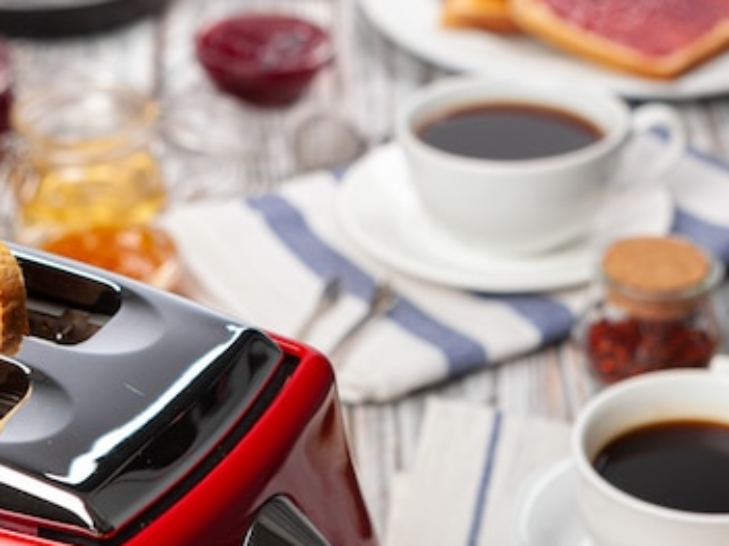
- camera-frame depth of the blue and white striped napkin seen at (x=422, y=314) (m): 1.30
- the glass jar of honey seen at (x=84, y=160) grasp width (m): 0.08
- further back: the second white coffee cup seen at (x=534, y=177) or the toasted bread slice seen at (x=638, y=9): toasted bread slice
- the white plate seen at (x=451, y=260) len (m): 0.15
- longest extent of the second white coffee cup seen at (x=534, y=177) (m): 0.13
